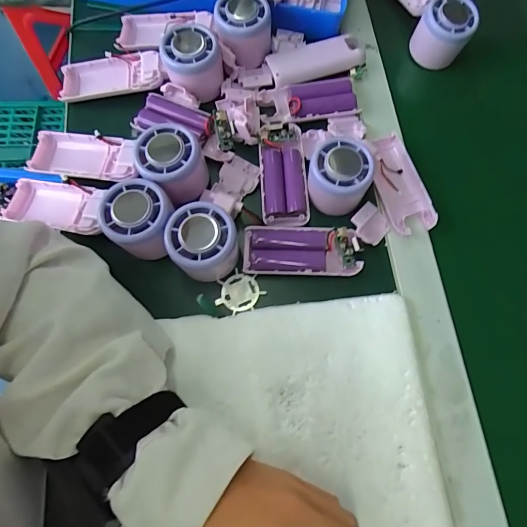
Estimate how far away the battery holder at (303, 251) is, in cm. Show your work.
Endpoints: (242, 259), (363, 261)
Physical span: about 10.8 cm
Span in the image = sqrt((363 - 242)^2 + (261 - 259)^2) = 121 px
Focal length: about 390 px
Depth = focal length * physical span / span in the image = 390 * 10.8 / 121 = 34.8 cm
